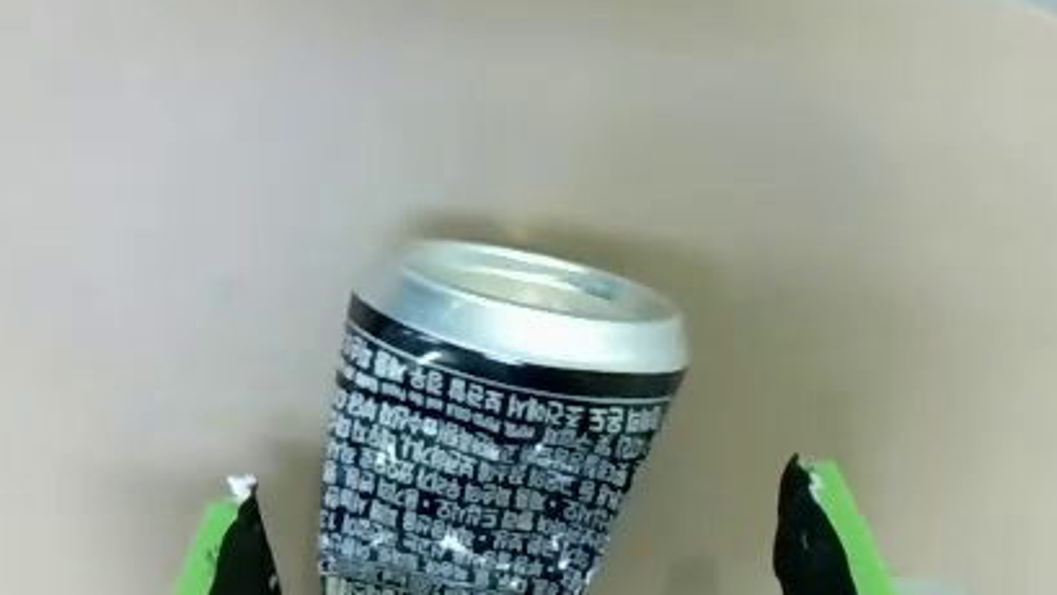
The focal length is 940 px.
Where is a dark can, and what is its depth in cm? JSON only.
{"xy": [505, 376], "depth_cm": 10.9}
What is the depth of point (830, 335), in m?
0.151
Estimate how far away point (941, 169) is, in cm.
14.5
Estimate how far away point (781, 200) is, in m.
0.147
